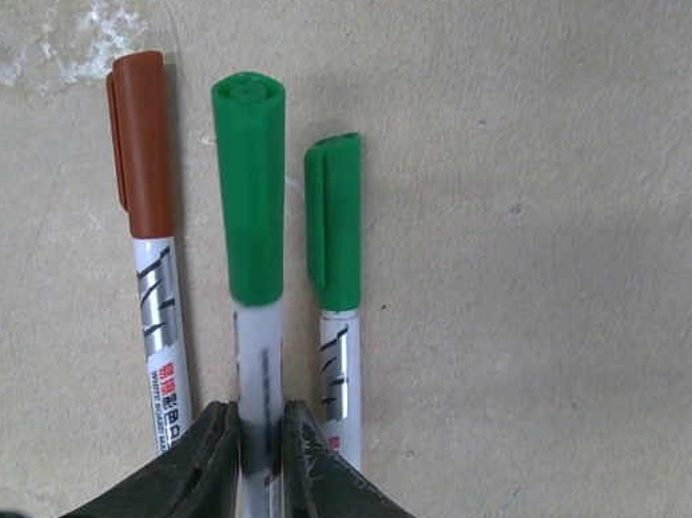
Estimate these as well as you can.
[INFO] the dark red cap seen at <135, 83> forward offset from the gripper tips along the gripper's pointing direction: 2 inches
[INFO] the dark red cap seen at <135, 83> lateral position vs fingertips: 1 inch to the left
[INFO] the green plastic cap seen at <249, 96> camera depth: 3 inches
